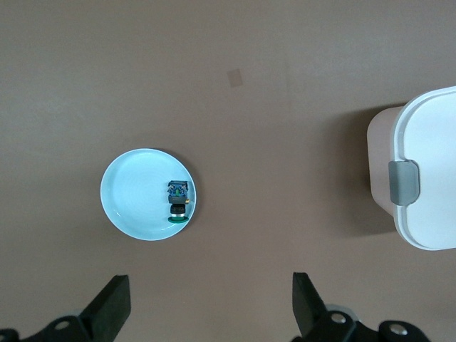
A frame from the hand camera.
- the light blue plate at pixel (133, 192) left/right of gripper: Left.
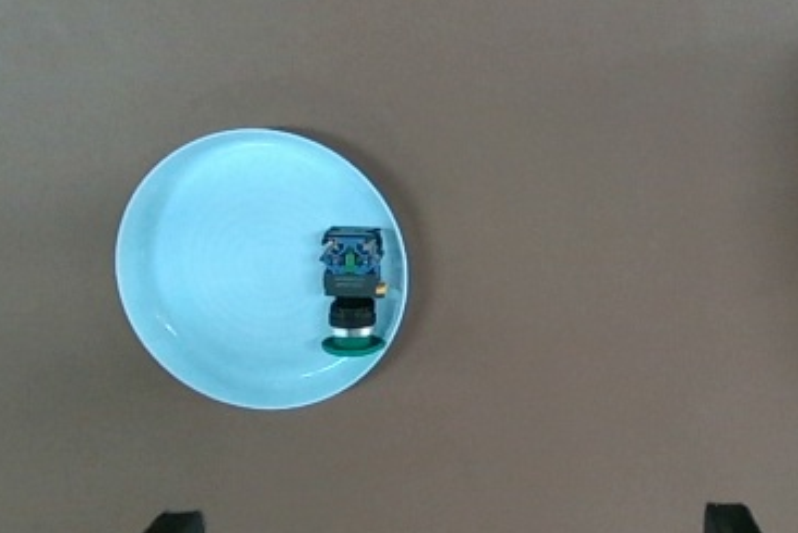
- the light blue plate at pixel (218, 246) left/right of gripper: Left.
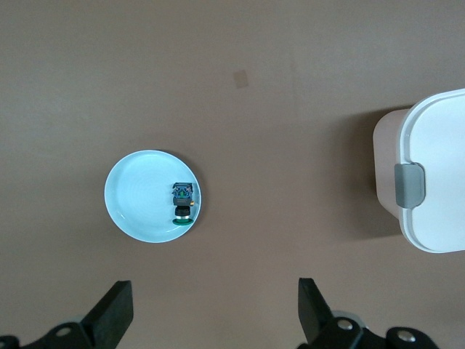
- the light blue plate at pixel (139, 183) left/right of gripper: Left.
